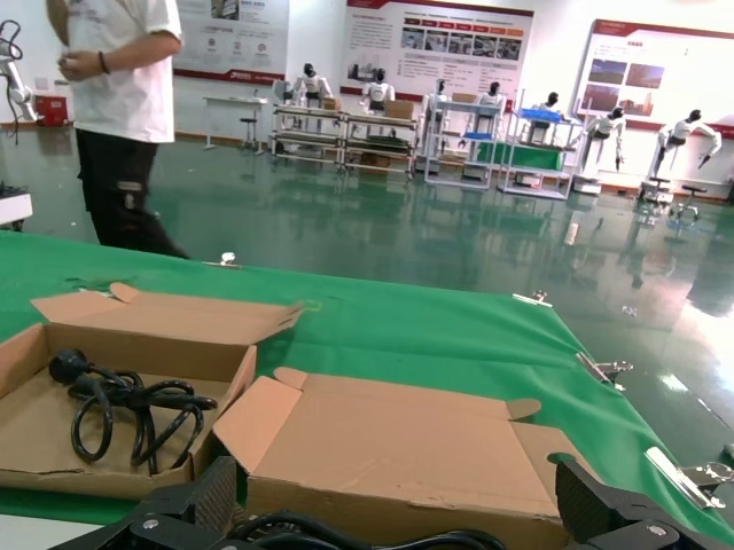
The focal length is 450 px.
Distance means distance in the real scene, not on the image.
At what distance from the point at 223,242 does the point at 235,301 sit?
2.815 m

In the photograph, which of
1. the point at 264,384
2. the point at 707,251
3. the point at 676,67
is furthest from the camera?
the point at 676,67

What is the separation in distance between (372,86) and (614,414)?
6358 millimetres

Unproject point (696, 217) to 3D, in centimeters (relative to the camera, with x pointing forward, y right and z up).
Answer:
(615.7, 453.4, 84.5)

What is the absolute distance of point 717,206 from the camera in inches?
249.08

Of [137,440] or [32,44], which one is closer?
[137,440]

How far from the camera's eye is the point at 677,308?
3.223m

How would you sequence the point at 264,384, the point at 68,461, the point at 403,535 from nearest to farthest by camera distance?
the point at 403,535 < the point at 68,461 < the point at 264,384

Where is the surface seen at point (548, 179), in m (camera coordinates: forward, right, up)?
(6.324, 2.533, 1.396)

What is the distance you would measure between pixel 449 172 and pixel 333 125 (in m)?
1.807

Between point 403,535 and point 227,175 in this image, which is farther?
point 227,175

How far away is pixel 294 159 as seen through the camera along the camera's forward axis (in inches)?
270.13

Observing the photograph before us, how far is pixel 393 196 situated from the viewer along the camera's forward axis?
555.7 centimetres

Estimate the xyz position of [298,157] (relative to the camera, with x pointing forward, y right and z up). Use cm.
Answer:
(654.2, -102.9, 175.6)

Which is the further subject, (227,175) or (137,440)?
(227,175)

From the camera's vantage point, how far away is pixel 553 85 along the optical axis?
612.6 cm

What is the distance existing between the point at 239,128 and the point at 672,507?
702.0 cm

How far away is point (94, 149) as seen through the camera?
1.614m

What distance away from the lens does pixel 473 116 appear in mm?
6162

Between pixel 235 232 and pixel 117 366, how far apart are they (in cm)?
327.7

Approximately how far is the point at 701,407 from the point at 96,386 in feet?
8.359

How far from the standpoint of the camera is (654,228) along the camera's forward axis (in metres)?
5.299

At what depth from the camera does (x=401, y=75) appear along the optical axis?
6.392 metres
